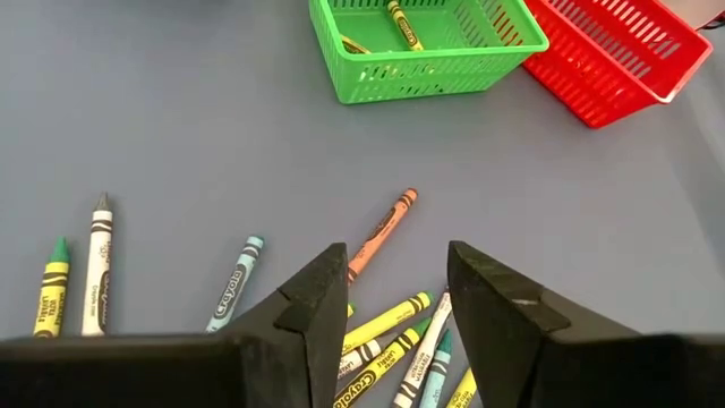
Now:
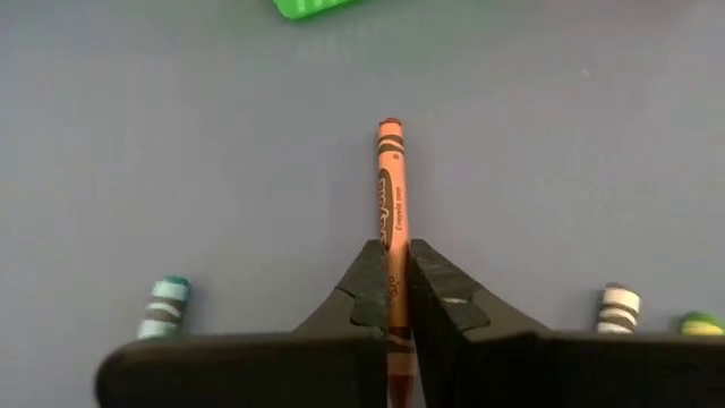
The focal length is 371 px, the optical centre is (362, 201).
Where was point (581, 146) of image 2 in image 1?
[487, 225]
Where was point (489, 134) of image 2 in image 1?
[441, 205]
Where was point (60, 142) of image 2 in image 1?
[200, 139]
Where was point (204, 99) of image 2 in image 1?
[287, 137]
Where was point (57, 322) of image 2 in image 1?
[191, 242]
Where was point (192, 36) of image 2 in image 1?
[285, 93]
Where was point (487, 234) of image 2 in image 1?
[424, 258]
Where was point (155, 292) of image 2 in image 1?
[249, 241]
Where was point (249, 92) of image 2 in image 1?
[314, 140]
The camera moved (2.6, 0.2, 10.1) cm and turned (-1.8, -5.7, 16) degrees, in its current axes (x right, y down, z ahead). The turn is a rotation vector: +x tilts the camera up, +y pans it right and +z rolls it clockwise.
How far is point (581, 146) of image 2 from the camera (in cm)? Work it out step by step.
In image 1: (487, 225)
Lens distortion: small
Without the rotation = (487, 225) rotated by (1.8, 5.7, -16) degrees = (529, 172)
Disparity in x = 529 - 581 = -52 px
Pixels from centre = 529 - 362 = 167 px
Depth = (focal length × move right - pixels from centre × move ahead) / disparity = (371 × 2.6 - 167 × 10.1) / (-52) = (964.6 - 1686.7) / (-52) = -722.1 / (-52) = 13.9 cm
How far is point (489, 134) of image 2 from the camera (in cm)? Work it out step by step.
In image 1: (441, 205)
Lens distortion: small
Without the rotation = (441, 205) rotated by (1.8, 5.7, -16) degrees = (477, 166)
Disparity in y = 166 - 134 = 32 px
Pixels from centre = 166 - 201 = -35 px
Depth = (focal length × move down - pixels from centre × move ahead) / disparity = (371 × 0.2 - (-35) × 10.1) / 32 = (74.2 - (-353.5)) / 32 = 427.7 / 32 = 13.4 cm
